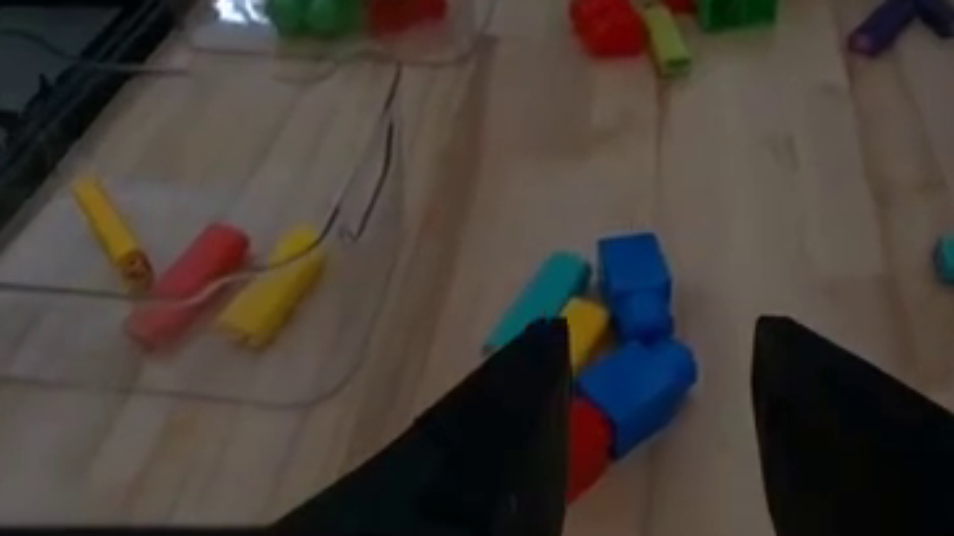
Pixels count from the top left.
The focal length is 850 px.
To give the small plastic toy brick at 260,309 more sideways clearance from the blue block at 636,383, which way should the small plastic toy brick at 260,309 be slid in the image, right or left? left
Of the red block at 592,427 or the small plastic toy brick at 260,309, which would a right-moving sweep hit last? the red block
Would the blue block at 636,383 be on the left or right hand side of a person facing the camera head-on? left
